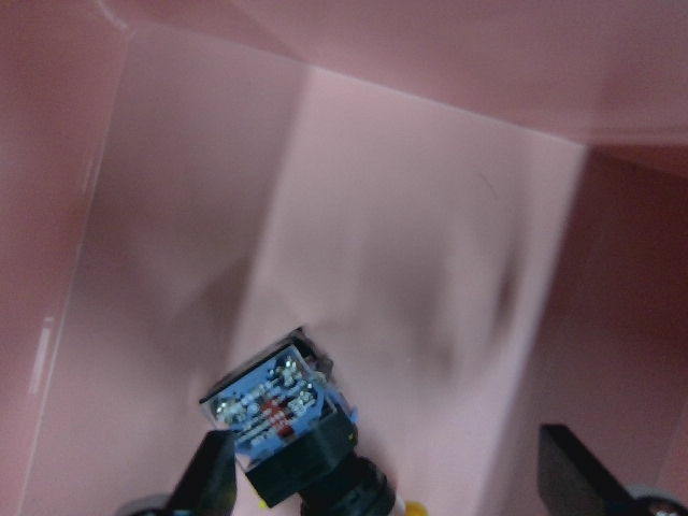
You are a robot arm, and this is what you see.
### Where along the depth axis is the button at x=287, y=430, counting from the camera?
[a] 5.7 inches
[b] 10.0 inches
[a]

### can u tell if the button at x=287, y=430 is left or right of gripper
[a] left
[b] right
[a]

